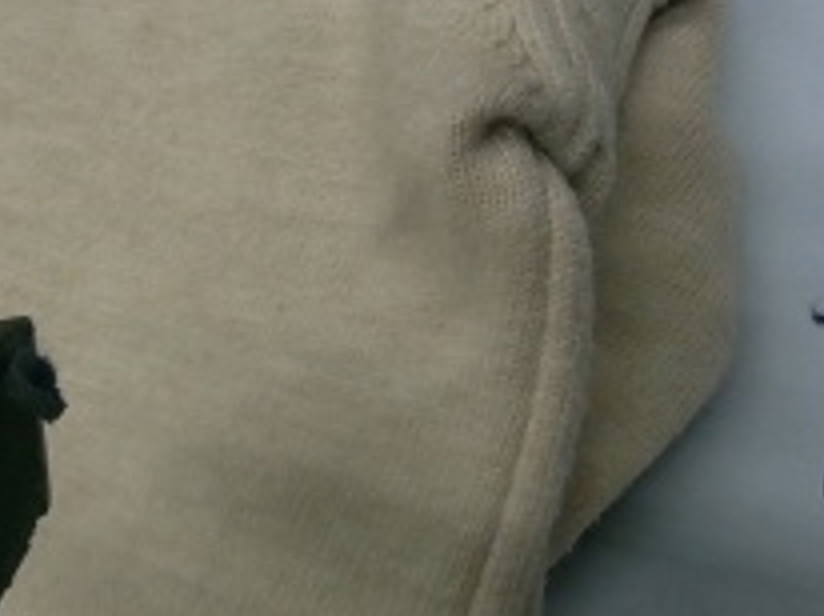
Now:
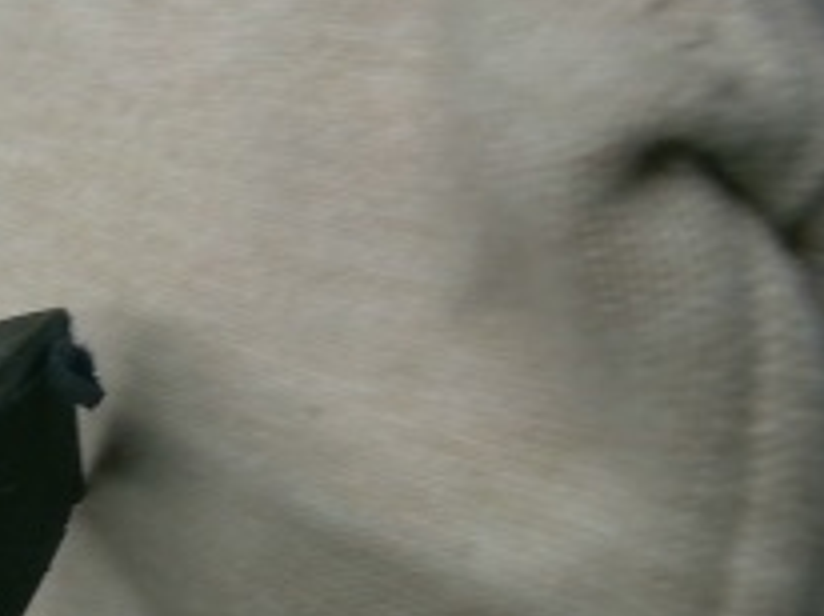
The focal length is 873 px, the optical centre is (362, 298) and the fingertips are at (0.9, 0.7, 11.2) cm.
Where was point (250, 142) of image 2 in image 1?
[233, 131]
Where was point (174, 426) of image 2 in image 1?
[173, 328]
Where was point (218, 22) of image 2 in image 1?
[209, 47]
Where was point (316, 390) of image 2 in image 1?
[282, 296]
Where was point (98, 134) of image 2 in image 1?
[115, 124]
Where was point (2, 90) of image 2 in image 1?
[37, 91]
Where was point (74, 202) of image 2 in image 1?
[97, 172]
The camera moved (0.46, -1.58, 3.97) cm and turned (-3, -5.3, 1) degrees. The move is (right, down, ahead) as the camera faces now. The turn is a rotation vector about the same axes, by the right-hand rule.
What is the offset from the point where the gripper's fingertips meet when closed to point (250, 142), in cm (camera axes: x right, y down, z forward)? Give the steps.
Match in image 1: (233, 131)
Lens distortion: small
With the camera's turn undone = (233, 131) rotated by (3, 5.3, -1) degrees = (310, 86)
Parallax in x = 310 - 250 = 60 px
Pixels from centre = 310 - 362 = -52 px
Depth = (focal length * move right - pixels from centre * move ahead) / parallax = (873 * 0.46 - (-52) * 3.97) / 60 = (401.58 - (-206.44)) / 60 = 608.02 / 60 = 10.1 cm
Right of the camera = (x - centre x) * depth / focal length = (250 - 362) * 10.1 / 873 = -1.3 cm
Down from the camera = (y - centre y) * depth / focal length = (142 - 298) * 10.1 / 873 = -1.8 cm
Offset = (right, down, depth) - fingertips = (-1.3, -1.8, 10.1) - (0.9, 0.7, 11.2) = (-2.2, -2.5, -1.1) cm
Between the fingers? no
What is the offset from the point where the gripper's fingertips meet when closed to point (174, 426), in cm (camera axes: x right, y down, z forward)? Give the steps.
Match in image 1: (173, 328)
Lens distortion: small
With the camera's turn undone = (173, 328) rotated by (3, 5.3, -1) degrees = (256, 285)
Parallax in y = 285 - 426 = -141 px
Pixels from centre = 285 - 298 = -13 px
Depth = (focal length * move down - pixels from centre * move ahead) / parallax = (873 * (-1.58) - (-13) * 3.97) / (-141) = (-1379.34 - (-51.61)) / (-141) = -1327.73 / (-141) = 9.4 cm
Right of the camera = (x - centre x) * depth / focal length = (174 - 362) * 9.4 / 873 = -2.0 cm
Down from the camera = (y - centre y) * depth / focal length = (426 - 298) * 9.4 / 873 = 1.4 cm
Offset = (right, down, depth) - fingertips = (-2.0, 1.4, 9.4) - (0.9, 0.7, 11.2) = (-2.9, 0.7, -1.8) cm
Between the fingers? maybe
